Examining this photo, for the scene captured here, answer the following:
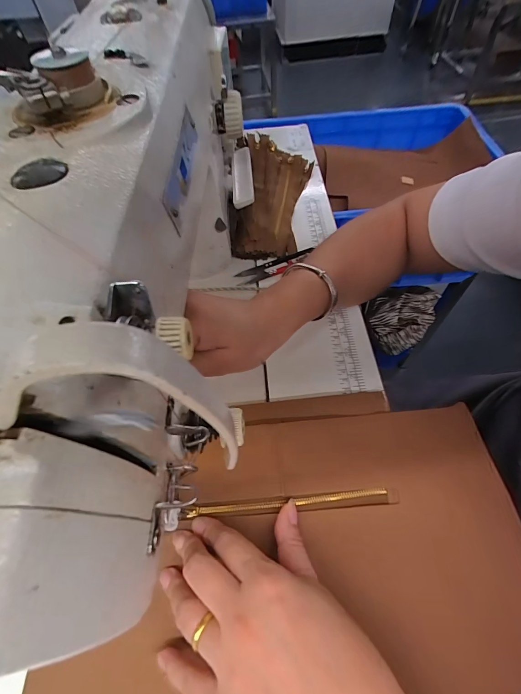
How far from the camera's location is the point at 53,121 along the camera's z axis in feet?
0.490

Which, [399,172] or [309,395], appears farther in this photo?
[399,172]

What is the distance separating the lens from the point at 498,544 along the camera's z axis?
0.252m

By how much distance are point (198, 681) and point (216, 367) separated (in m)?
0.182

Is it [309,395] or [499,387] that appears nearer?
[309,395]

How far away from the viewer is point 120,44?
22.8 cm

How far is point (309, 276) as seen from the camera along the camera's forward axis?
11.64 inches

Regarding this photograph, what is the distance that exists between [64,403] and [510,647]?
32.0 centimetres

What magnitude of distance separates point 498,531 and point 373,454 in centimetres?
10.6

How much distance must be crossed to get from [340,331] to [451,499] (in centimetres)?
17.8

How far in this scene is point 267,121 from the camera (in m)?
0.782

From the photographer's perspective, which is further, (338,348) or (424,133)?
(424,133)

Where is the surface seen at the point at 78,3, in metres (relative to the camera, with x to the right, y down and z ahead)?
(-0.817, -1.542, 1.470)

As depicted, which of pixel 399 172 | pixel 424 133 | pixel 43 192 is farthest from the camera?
pixel 424 133

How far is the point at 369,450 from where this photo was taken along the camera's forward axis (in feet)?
0.922

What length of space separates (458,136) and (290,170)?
1.644ft

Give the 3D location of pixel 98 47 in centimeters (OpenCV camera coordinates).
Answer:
(-11.4, -21.2, 23.1)

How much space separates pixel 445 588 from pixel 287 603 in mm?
133

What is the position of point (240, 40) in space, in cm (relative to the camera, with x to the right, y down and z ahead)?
(-11.8, -178.2, 190.1)

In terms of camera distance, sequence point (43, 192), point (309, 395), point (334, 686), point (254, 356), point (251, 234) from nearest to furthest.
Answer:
1. point (43, 192)
2. point (334, 686)
3. point (254, 356)
4. point (309, 395)
5. point (251, 234)

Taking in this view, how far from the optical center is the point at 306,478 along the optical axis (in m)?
0.271

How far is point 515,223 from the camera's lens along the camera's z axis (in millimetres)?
258

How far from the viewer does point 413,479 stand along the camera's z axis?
0.877ft
